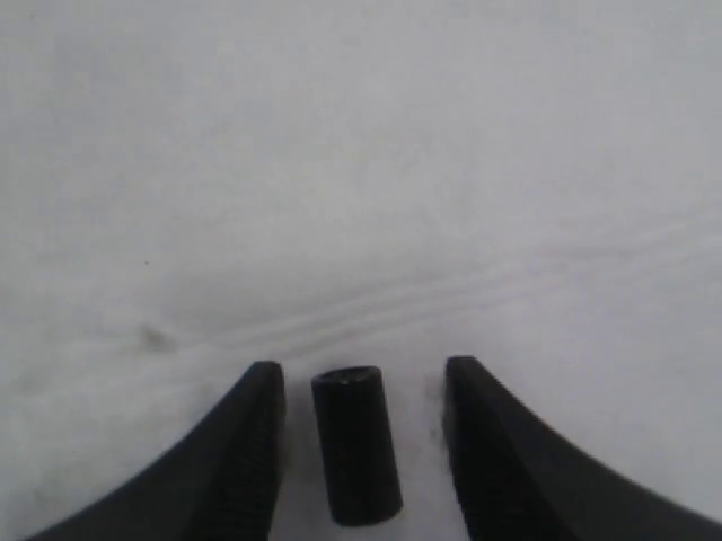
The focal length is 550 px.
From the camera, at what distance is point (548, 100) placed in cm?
16.6

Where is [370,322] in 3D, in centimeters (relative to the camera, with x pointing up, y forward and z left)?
(-2.1, 14.9, -0.2)

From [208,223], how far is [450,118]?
0.07 metres

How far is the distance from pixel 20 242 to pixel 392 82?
0.10m

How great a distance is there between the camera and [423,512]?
0.478 ft

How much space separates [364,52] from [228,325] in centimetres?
8.5

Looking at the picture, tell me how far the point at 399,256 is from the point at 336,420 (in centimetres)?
4.7

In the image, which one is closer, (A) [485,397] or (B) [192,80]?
(A) [485,397]

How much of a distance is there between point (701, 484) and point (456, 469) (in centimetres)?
9.4

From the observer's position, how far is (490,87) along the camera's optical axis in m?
0.16

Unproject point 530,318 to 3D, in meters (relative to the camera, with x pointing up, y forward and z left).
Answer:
(-0.020, 0.157, -0.048)

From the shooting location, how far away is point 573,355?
15.8 centimetres

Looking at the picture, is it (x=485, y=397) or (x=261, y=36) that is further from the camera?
(x=261, y=36)

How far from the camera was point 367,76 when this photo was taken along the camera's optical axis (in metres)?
0.16

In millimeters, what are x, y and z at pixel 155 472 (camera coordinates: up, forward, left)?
(-31, 76, 28)

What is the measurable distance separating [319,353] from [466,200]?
0.06 m

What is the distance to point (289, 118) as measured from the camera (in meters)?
0.15

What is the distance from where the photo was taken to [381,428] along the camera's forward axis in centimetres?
13.3

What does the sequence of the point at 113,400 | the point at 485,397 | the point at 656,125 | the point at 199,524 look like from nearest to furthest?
the point at 199,524 < the point at 485,397 < the point at 113,400 < the point at 656,125

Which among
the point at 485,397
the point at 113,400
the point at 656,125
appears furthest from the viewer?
the point at 656,125

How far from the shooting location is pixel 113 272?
14.0cm

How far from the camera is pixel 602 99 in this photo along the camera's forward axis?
0.17m

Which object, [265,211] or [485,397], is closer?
[485,397]
